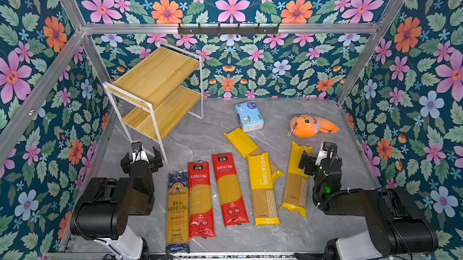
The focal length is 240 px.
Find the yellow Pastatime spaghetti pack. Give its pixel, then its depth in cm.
(260, 165), 94.6 cm
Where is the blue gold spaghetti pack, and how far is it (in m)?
(178, 218), 0.835 m
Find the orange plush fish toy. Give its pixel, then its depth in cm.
(303, 125), 101.5 cm
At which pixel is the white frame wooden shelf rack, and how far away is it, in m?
(163, 87), 0.815 m
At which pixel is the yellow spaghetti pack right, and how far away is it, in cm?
(295, 194), 88.9 cm
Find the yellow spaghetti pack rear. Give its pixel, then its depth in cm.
(247, 147), 102.7 cm
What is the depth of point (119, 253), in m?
0.587
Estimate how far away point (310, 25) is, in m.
0.952
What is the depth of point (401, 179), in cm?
88.0
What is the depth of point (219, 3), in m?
0.884
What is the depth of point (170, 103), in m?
1.005
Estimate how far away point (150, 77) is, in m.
0.849
